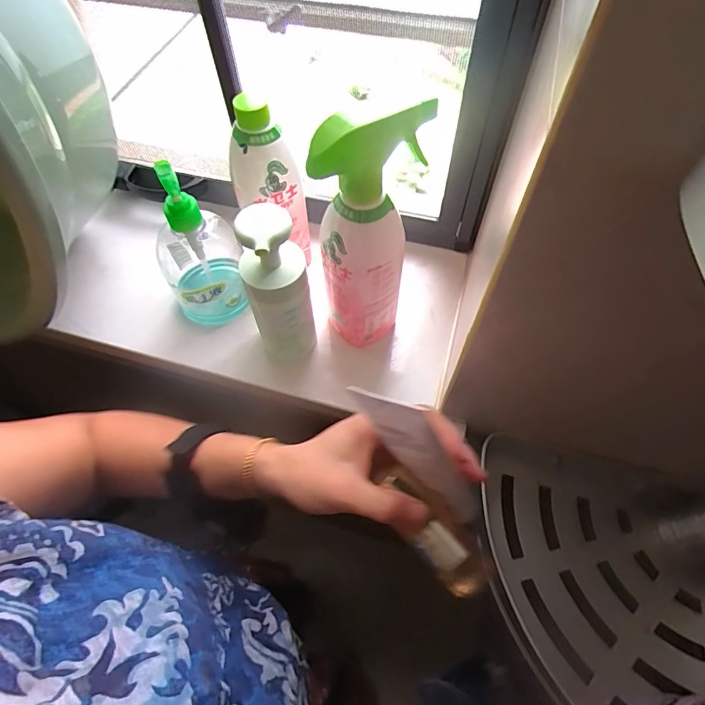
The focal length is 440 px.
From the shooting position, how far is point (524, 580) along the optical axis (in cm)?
39.4

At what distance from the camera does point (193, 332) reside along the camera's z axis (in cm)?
47.7

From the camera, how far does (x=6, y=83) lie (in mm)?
334

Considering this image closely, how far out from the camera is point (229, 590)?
0.350m

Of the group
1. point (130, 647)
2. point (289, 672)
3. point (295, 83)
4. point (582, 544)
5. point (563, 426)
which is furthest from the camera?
point (295, 83)

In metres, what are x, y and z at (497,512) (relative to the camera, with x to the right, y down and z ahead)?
(0.139, 0.153, 0.418)

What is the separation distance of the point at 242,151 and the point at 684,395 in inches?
15.65

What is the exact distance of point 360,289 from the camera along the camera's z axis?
1.256 feet

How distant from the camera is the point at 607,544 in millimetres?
412

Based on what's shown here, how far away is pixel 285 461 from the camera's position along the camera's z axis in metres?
0.298

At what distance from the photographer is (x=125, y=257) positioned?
523mm

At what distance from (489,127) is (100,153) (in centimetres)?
42.2

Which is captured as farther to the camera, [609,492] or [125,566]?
[609,492]

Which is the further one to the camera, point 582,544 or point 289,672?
point 582,544

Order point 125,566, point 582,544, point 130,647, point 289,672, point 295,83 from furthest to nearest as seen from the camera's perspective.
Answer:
point 295,83
point 582,544
point 289,672
point 125,566
point 130,647

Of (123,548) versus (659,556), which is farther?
(659,556)

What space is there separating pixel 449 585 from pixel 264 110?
1.282ft

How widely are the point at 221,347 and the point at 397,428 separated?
0.274m

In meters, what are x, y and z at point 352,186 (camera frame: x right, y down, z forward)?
(0.000, -0.119, 0.313)

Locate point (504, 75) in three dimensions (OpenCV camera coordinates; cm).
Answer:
(12.6, -22.8, 36.0)

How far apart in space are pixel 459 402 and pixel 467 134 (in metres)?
0.254

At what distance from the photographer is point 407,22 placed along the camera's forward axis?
70.2 cm

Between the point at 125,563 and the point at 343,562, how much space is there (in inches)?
43.00
